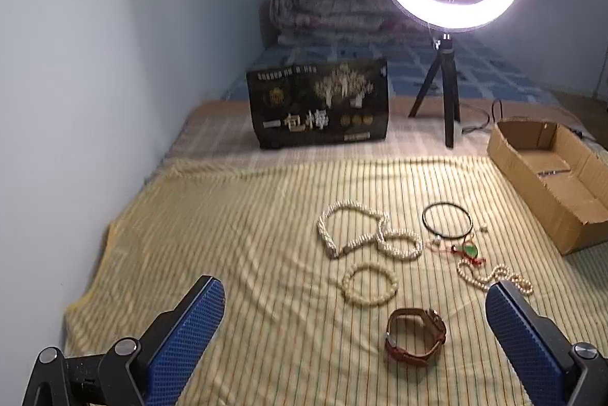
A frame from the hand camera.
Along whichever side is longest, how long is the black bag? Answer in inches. Around 9.3 inches.
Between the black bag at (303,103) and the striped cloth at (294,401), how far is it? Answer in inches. Around 17.4 inches.
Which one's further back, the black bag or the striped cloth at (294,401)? The black bag.
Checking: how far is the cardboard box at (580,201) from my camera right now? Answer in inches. Around 16.9 inches.
